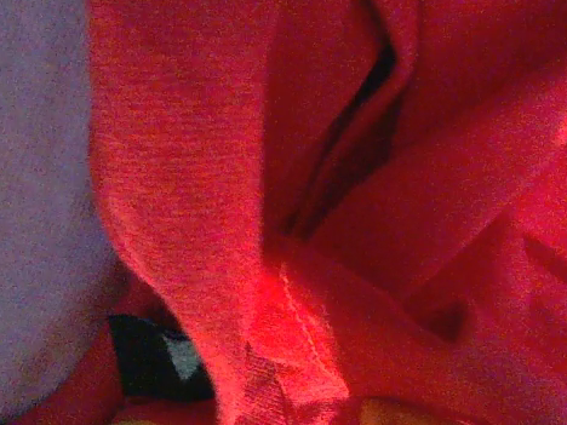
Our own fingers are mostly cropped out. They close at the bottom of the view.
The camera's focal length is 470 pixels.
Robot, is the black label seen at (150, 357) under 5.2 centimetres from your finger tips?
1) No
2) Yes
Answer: 2
